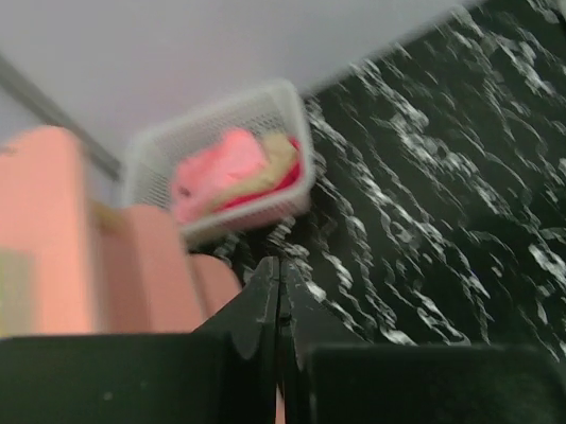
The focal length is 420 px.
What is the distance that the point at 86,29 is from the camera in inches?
24.86

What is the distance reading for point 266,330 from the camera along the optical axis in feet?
0.277

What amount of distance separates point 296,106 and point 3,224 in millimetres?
463

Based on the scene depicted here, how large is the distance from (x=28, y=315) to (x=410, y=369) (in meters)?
0.334

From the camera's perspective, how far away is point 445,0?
0.802 meters

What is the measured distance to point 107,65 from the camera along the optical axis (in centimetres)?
68.3

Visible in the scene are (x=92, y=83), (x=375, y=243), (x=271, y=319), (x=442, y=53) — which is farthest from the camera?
(x=442, y=53)

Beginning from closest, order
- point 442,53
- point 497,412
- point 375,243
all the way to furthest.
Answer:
point 497,412 → point 375,243 → point 442,53

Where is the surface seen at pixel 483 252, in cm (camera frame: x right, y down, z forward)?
(27.5, 5.6, 56.0)

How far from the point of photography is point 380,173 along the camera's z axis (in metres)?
0.691

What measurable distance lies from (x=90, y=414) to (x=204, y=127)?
0.799m

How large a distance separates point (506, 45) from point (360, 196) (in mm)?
387

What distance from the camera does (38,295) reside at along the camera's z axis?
1.002ft

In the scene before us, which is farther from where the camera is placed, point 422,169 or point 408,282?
point 422,169

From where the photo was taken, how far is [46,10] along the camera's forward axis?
59.5cm

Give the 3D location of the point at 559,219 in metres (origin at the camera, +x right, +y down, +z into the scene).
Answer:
(0.370, 0.011, 0.546)

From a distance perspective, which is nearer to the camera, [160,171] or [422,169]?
[422,169]

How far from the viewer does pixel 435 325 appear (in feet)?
1.756

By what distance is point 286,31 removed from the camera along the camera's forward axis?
74.3 cm

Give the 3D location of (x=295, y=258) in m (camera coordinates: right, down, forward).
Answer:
(0.021, 0.075, 0.667)

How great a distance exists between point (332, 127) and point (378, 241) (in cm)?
26.1

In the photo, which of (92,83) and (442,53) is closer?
(92,83)

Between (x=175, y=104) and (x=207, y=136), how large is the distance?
83 mm
